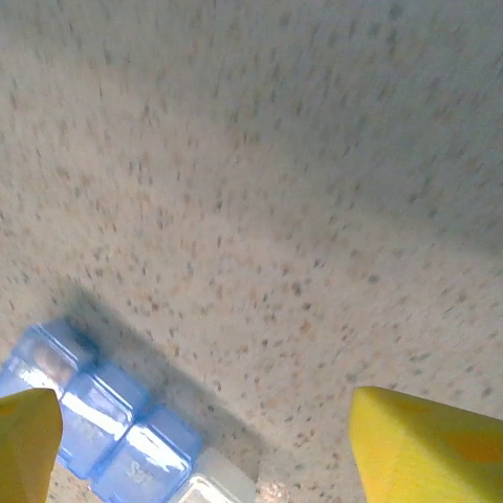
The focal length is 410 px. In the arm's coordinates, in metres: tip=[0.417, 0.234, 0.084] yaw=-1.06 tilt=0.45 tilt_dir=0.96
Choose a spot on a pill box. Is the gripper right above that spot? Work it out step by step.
Pill box: pixel (112, 419)
Going straight down, the gripper lands at: (241, 330)
Offset right in the image ≈ -0.049 m
Offset up in the image ≈ -0.033 m
Image right, in the arm's axes = (cos(yaw), sin(yaw)) = (cos(-1.06), sin(-1.06)) = (0.489, -0.872)
Image up, in the arm's axes = (-sin(yaw), cos(yaw)) = (0.872, 0.489)
Move = offset right * image right + offset up * image up = -0.049 * (0.489, -0.872) + (-0.033) * (0.872, 0.489) = (-0.053, 0.027) m
Target = tip + move = (0.417, 0.234) + (-0.053, 0.027) = (0.364, 0.261) m
Distance to move = sqrt((-0.053)^2 + 0.027^2) = 0.059 m
Lined up (within 0.02 m)? 0.059 >= 0.02, so no
